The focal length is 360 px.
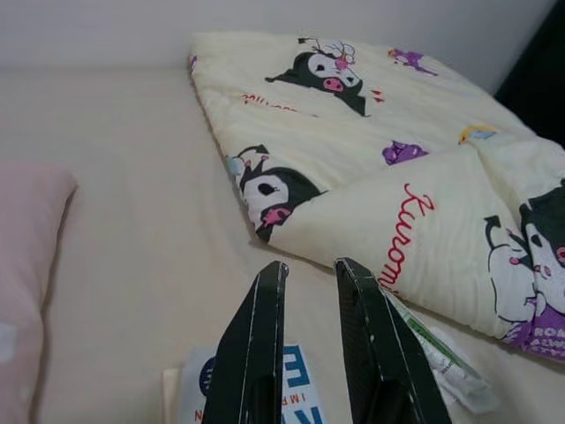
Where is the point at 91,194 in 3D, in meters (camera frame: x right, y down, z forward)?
(-0.269, -0.023, 0.498)

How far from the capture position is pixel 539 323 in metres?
0.413

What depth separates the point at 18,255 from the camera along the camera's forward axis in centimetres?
33.5

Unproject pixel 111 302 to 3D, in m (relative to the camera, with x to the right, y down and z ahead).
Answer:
(-0.192, 0.101, 0.397)

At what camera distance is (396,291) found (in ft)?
1.488

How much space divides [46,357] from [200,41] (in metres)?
0.645

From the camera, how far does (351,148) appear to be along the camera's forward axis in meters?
0.615

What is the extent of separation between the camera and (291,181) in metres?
0.507

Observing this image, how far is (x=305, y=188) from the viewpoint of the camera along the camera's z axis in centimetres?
50.5

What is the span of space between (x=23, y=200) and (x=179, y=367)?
242 millimetres

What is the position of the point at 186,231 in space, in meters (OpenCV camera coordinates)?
(-0.133, 0.028, 0.485)

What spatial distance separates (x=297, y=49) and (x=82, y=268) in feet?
2.052

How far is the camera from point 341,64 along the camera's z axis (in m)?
0.801

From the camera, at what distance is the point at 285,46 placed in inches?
31.22

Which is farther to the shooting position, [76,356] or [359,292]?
[76,356]

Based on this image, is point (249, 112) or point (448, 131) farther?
point (448, 131)

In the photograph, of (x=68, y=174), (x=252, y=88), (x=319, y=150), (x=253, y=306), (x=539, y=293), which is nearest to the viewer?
(x=253, y=306)

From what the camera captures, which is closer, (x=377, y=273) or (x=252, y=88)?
(x=377, y=273)

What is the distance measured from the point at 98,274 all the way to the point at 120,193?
0.136 metres

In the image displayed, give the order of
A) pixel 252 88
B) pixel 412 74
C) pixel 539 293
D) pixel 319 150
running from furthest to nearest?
pixel 412 74 > pixel 252 88 > pixel 319 150 > pixel 539 293

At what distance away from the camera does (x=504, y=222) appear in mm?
460

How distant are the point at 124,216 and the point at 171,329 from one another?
0.587 ft

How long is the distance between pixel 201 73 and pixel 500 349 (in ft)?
2.227
